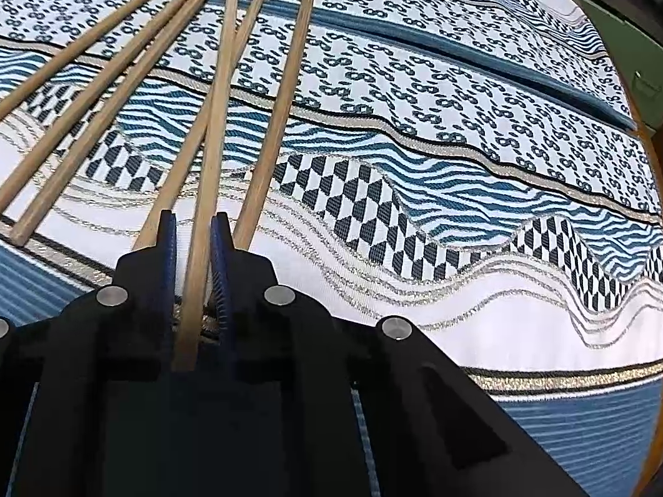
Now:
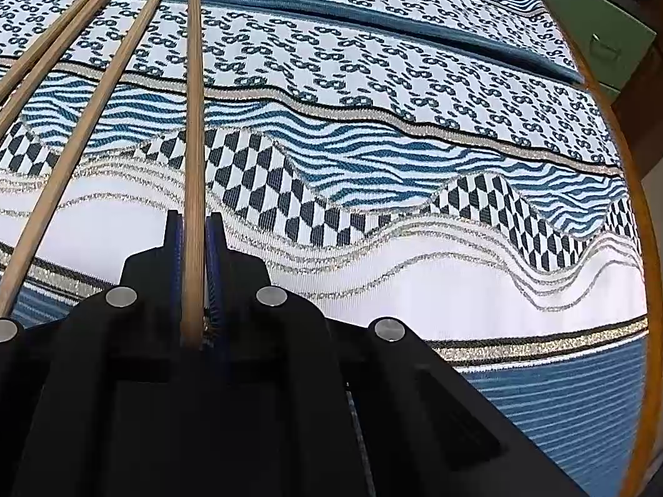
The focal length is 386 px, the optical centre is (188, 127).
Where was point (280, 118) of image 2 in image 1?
[387, 150]
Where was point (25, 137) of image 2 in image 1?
[123, 148]
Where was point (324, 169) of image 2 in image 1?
[424, 204]
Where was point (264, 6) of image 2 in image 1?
[362, 29]
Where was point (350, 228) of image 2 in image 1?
[445, 264]
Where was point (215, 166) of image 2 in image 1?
[326, 195]
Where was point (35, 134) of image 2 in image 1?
[135, 146]
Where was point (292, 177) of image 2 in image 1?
[398, 211]
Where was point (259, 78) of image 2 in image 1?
[365, 107]
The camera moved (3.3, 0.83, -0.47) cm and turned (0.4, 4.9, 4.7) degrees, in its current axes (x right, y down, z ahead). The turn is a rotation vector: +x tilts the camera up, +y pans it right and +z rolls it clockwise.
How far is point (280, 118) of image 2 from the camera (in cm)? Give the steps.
In image 1: (387, 150)
Lens distortion: too large to triangulate
Estimated depth ≈ 16.2 cm
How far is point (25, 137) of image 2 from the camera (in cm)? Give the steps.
In image 1: (123, 148)
Lens distortion: too large to triangulate
Estimated depth ≈ 16.4 cm
